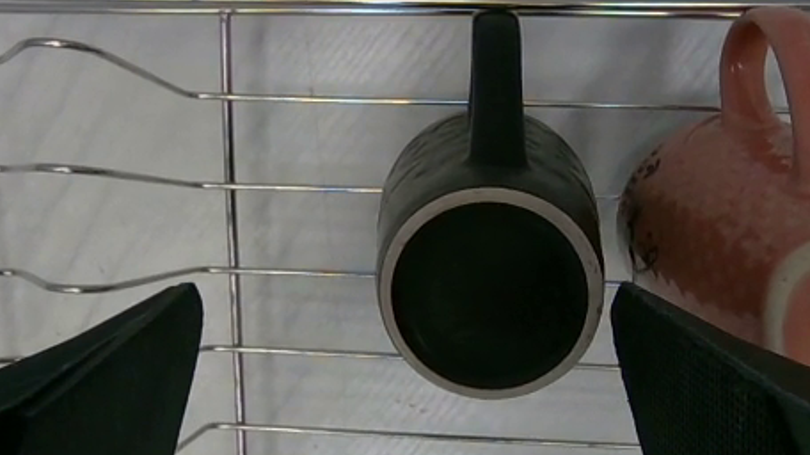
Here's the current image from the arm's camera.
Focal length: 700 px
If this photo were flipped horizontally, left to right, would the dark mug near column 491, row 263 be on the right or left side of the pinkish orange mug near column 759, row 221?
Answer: Right.
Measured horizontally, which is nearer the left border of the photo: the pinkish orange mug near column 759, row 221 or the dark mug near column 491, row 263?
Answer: The dark mug.
